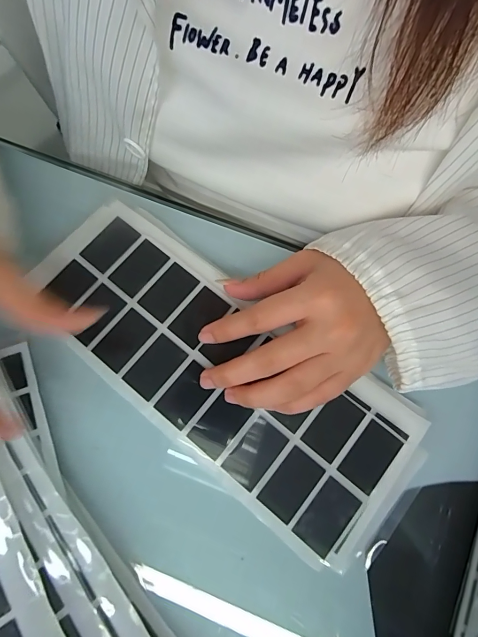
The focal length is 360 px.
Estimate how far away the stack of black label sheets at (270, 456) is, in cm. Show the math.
Edges: (46, 259), (390, 506)
Actual span ≈ 28.8 cm
Span in pixels = √((390 - 46)² + (506 - 259)²) = 423 px
Distance = focal length × actual span / span in pixels = 360 × 28.8 / 423 = 24.5 cm
